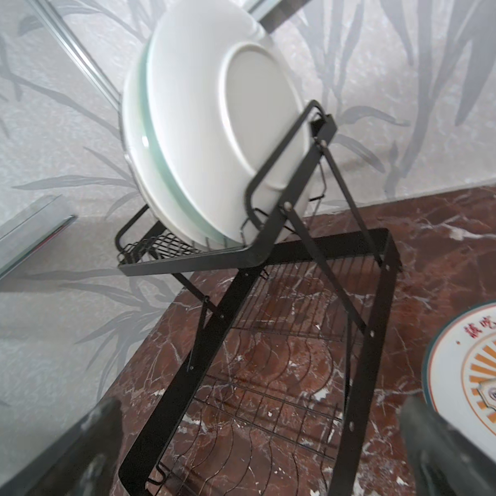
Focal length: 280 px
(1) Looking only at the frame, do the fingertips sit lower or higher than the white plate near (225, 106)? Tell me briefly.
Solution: The fingertips are lower in the frame.
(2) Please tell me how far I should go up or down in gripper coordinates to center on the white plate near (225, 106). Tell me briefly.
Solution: Move the gripper 0.084 m up.
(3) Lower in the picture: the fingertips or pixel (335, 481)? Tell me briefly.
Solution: In the picture, pixel (335, 481) appears lower than the fingertips.
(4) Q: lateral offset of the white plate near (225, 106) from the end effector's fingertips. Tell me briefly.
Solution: Should be 0.026 m to the left.
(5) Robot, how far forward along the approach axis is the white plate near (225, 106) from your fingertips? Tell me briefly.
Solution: Around 0.159 m to go.
